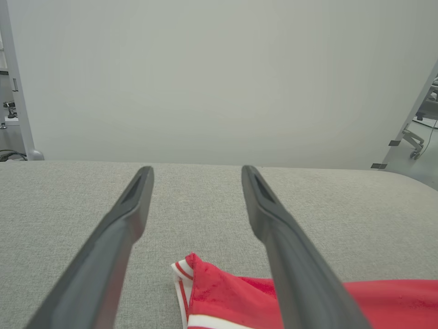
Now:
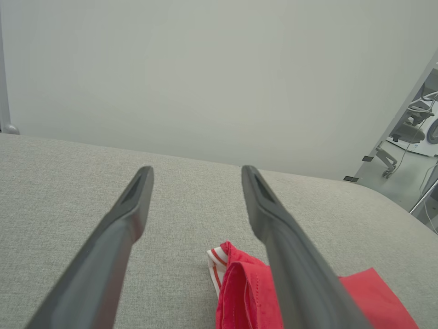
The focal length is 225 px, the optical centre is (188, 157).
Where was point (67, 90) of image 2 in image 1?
[84, 111]
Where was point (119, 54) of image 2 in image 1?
[130, 70]
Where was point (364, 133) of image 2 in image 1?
[388, 117]
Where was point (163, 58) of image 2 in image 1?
[173, 68]
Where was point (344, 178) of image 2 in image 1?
[371, 166]
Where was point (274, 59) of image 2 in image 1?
[285, 53]
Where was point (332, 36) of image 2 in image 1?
[343, 22]
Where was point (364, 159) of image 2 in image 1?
[391, 144]
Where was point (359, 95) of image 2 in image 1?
[378, 78]
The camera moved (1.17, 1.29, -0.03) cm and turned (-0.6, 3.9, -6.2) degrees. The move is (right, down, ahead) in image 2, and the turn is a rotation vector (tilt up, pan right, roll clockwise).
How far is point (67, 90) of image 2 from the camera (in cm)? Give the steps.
Same point in image 1: (84, 111)
Lens distortion: small
With the camera's turn undone = (84, 111) rotated by (0.6, -3.9, 6.2) degrees = (71, 95)
Parallax in y = 95 - 90 = 5 px, too small to triangulate
Depth by eye ≈ 62.4 cm
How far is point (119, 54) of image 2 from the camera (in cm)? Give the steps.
Same point in image 1: (130, 70)
Lens distortion: small
With the camera's turn undone = (130, 70) rotated by (0.6, -3.9, 6.2) degrees = (123, 59)
Parallax in y = 59 - 54 = 5 px, too small to triangulate
Depth by eye ≈ 58.4 cm
